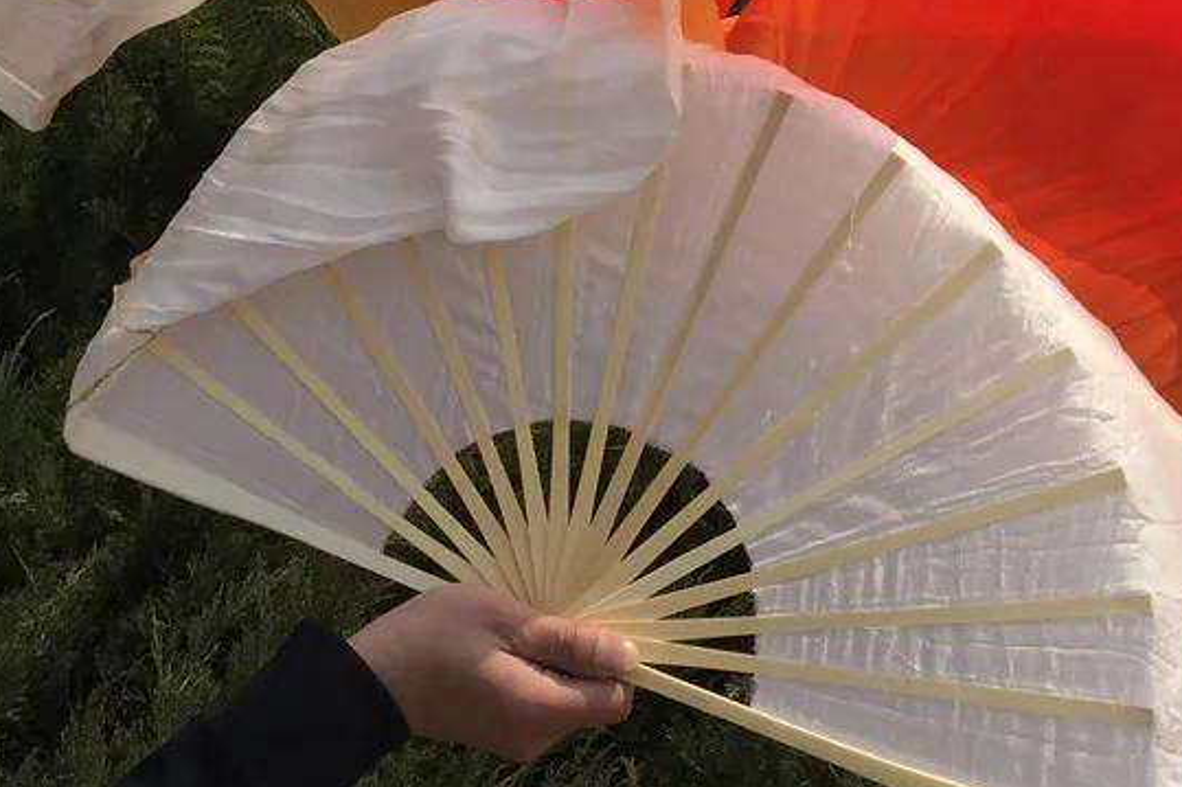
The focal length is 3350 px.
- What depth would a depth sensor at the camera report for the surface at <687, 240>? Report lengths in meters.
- 1.6 m
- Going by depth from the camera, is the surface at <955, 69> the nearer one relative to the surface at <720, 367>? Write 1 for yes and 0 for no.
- 0
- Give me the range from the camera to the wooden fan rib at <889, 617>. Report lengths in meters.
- 1.6 m
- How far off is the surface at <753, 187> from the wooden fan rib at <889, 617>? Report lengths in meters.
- 0.2 m
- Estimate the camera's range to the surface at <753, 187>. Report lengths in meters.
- 1.6 m
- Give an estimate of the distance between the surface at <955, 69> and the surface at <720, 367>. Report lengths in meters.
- 0.3 m
